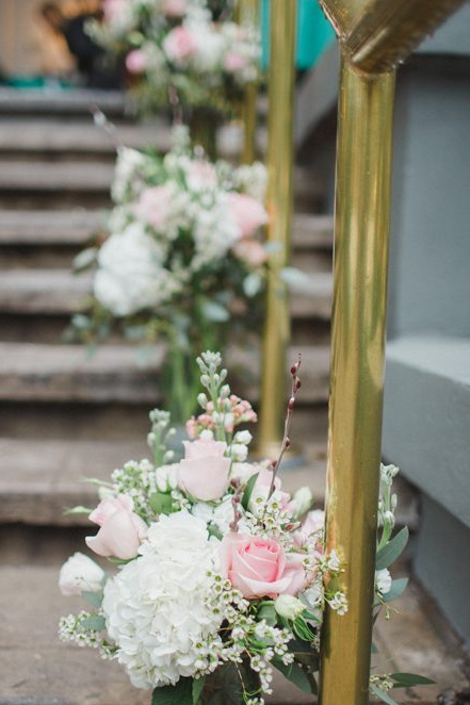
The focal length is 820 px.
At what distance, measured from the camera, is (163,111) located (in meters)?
3.36

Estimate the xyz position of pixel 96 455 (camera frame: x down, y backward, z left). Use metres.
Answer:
(0.23, -1.80, 0.31)

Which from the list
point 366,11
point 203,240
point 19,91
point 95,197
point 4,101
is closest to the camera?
point 366,11

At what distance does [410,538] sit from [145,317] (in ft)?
2.31

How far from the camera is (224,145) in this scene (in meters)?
3.30

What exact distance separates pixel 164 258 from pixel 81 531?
0.57 metres

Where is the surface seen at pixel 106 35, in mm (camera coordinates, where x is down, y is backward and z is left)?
(-1272, -3348, 520)

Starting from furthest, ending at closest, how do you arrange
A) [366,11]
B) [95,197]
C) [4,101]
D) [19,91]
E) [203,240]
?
1. [19,91]
2. [4,101]
3. [95,197]
4. [203,240]
5. [366,11]

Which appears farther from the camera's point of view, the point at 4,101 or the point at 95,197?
the point at 4,101

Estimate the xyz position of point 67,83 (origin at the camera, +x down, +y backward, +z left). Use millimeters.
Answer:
(-2344, -7230, 1464)

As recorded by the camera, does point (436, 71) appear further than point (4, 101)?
No

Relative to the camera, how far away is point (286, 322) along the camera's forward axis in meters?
1.79

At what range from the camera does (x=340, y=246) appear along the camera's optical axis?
0.88 metres

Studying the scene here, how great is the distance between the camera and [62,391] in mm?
1895

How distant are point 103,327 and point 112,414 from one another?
0.26 m

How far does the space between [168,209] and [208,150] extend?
118 cm

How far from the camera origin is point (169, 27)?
321cm

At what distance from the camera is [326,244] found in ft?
8.39

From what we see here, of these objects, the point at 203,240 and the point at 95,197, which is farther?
the point at 95,197

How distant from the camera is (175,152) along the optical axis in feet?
5.90

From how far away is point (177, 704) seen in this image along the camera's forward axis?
2.86ft

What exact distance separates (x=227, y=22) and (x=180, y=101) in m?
0.39

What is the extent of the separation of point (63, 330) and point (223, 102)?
1.15m
